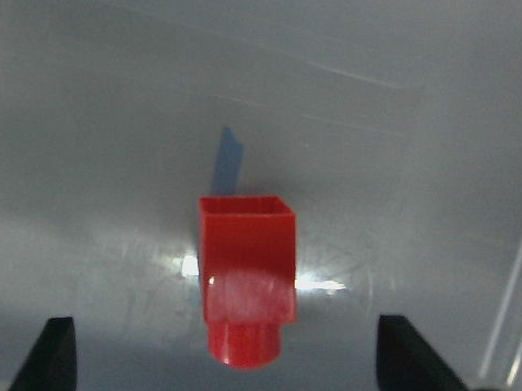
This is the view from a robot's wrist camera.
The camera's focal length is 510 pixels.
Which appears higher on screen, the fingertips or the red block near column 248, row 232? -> the red block near column 248, row 232
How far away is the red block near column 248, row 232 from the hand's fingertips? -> 2.9 centimetres
